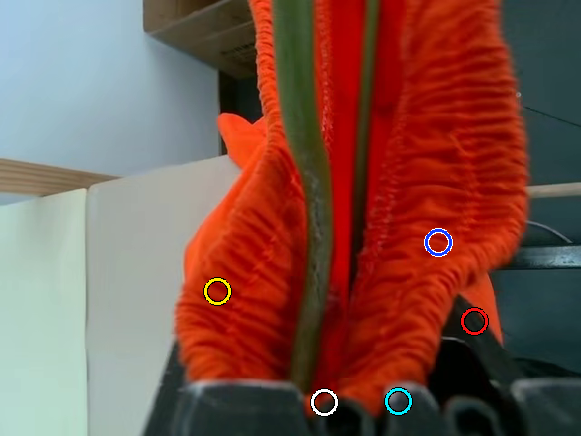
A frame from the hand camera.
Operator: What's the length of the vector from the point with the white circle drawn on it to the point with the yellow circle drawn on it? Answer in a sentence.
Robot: The point with the white circle drawn on it and the point with the yellow circle drawn on it are 2.7 cm apart.
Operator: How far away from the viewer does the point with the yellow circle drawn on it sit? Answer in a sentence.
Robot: In this image, the depth of the point with the yellow circle drawn on it is roughly 6.7 cm.
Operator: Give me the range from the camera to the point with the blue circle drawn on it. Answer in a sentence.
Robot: From the viewpoint of this photo, the point with the blue circle drawn on it is 6.8 cm away.
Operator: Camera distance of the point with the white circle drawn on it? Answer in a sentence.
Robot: The point with the white circle drawn on it appears at a camera distance of 6.0 cm.
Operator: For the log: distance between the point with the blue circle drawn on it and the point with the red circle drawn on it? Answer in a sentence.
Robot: From the point with the blue circle drawn on it to the point with the red circle drawn on it it is 1.7 cm.
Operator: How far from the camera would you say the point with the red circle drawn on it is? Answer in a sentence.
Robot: The distance from the camera to the point with the red circle drawn on it is 6.8 cm.
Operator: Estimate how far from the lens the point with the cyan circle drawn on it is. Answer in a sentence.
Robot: From the lens, the point with the cyan circle drawn on it is about 6.0 cm away.
